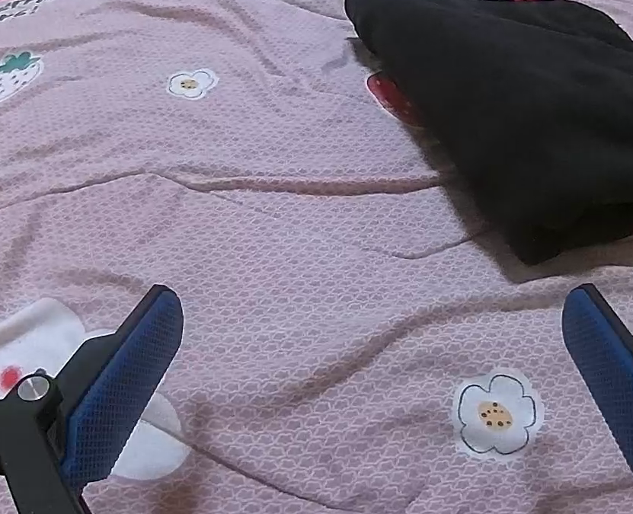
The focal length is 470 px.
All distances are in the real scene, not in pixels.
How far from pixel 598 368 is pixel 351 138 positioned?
19.5 cm

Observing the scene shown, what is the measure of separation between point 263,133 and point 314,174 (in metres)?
0.044

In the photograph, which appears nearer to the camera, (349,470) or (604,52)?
(349,470)

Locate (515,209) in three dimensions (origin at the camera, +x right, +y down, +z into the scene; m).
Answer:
(0.083, -0.018, 0.184)

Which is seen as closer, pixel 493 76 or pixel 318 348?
pixel 318 348

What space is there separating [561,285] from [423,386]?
0.075 m

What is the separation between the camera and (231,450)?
0.449 feet

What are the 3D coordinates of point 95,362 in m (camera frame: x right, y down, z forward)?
(-0.045, 0.023, 0.087)

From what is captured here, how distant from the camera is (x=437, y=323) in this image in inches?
6.58

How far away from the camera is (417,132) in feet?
0.864

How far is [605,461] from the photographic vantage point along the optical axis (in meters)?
0.129

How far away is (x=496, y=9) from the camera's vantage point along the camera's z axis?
29.1cm

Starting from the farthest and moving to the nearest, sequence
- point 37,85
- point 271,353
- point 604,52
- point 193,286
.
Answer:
1. point 37,85
2. point 604,52
3. point 193,286
4. point 271,353

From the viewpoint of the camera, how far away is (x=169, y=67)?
29.5cm

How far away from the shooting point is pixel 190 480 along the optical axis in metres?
0.130

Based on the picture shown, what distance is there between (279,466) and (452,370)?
6.7 cm

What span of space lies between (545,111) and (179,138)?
0.189m

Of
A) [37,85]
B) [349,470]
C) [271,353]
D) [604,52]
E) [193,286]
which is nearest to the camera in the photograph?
[349,470]

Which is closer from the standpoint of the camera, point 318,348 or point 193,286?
point 318,348

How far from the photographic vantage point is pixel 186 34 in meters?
0.321

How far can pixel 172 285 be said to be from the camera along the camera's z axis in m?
0.184

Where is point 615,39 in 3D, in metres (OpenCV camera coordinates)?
(0.214, -0.148, 0.259)

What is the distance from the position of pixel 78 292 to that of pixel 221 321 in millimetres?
62
